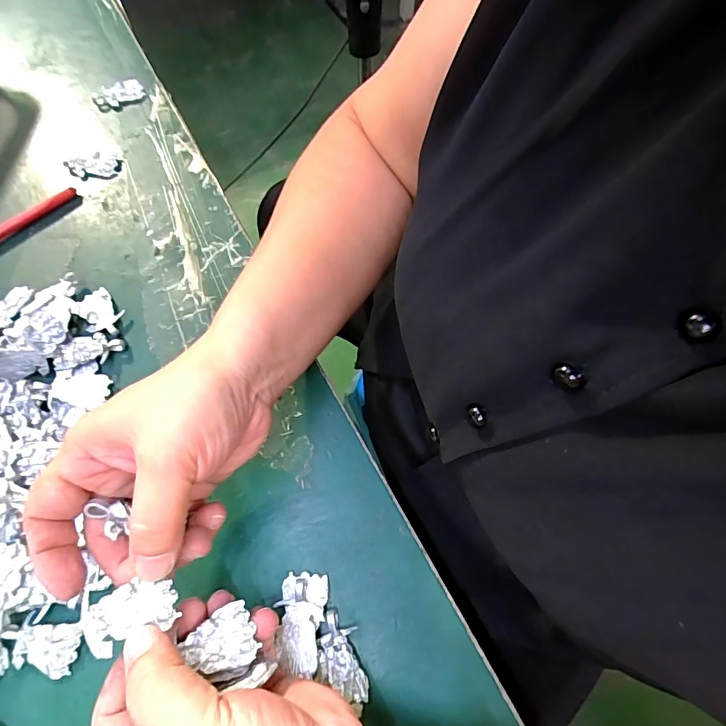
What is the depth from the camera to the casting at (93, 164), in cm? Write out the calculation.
Opposite edges: (63, 165), (123, 163)
True size across the line of sight ≈ 4.9 cm
Apparent size = sqrt((123 - 63)^2 + (165 - 163)^2) = 60 px
Focal length ≈ 450 px
Distance from the camera = focal length * true size / apparent size = 450 * 4.9 / 60 = 36.8 cm
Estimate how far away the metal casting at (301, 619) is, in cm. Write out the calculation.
Opposite edges: (306, 572), (290, 675)
True size across the line of sight ≈ 5.5 cm
Apparent size = sqrt((306 - 290)^2 + (675 - 572)^2) = 104 px
Distance from the camera = focal length * true size / apparent size = 450 * 5.5 / 104 = 23.8 cm
